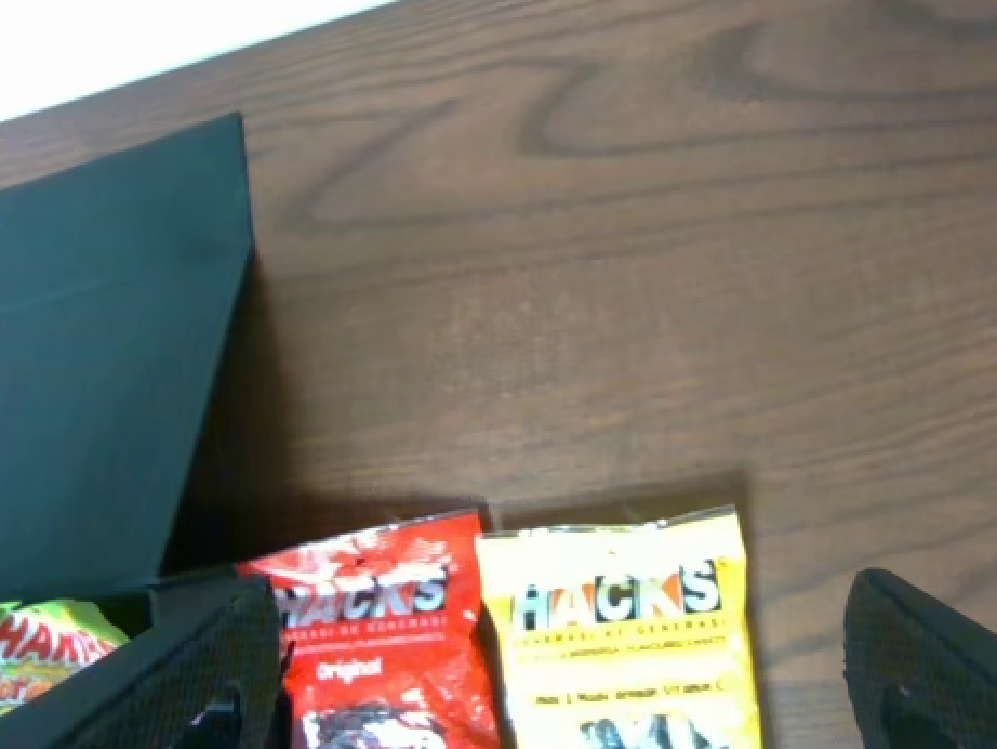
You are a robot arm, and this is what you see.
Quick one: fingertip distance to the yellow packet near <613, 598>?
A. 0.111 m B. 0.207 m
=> B.
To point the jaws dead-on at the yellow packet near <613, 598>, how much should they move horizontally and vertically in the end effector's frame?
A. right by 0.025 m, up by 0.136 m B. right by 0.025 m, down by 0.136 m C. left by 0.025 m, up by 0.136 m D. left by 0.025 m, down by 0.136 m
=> B.
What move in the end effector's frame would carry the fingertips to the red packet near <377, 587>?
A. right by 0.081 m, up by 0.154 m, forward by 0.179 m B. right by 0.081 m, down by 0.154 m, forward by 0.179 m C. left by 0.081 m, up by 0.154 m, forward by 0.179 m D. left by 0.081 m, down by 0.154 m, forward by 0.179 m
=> D.
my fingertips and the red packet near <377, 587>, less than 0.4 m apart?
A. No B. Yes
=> B.
